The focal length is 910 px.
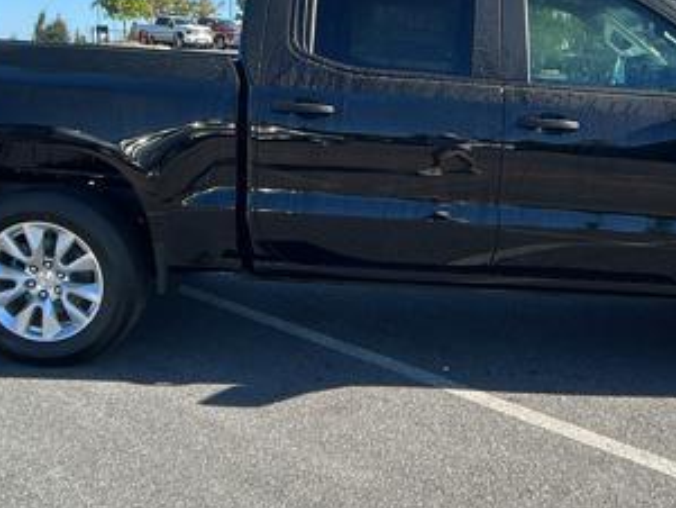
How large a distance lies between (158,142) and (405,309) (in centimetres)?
195

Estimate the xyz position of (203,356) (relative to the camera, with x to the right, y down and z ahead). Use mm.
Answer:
(-682, 521, 4698)

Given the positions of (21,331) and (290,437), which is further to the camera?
(21,331)

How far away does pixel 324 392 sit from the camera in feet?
13.8

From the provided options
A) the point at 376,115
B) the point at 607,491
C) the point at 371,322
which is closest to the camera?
the point at 607,491

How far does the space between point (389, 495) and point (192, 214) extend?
176cm

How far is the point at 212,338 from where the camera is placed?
4.98m

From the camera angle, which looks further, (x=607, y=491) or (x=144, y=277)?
(x=144, y=277)

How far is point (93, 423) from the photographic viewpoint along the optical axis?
3.89 meters

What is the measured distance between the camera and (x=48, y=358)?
14.8 ft

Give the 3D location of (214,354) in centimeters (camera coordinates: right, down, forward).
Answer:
(-63, 51, 473)

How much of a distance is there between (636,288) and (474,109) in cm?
116

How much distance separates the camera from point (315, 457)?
356 cm

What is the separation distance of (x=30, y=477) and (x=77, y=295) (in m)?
1.23

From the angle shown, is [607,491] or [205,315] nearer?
[607,491]

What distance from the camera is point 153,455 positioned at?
3594mm

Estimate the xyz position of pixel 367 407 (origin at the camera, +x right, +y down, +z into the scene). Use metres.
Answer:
(0.13, 0.68, 4.05)

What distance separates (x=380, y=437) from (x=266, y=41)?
1.90 meters

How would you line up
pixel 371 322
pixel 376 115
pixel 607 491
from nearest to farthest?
1. pixel 607 491
2. pixel 376 115
3. pixel 371 322

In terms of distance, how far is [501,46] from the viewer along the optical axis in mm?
4161

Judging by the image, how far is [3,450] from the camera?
364cm

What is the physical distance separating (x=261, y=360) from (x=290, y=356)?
0.51 ft

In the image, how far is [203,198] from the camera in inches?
171
